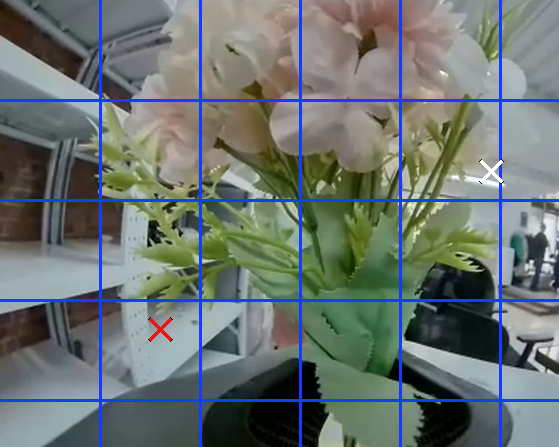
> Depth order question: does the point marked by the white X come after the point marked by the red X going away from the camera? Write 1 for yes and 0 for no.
1
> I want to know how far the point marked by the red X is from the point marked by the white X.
476 cm
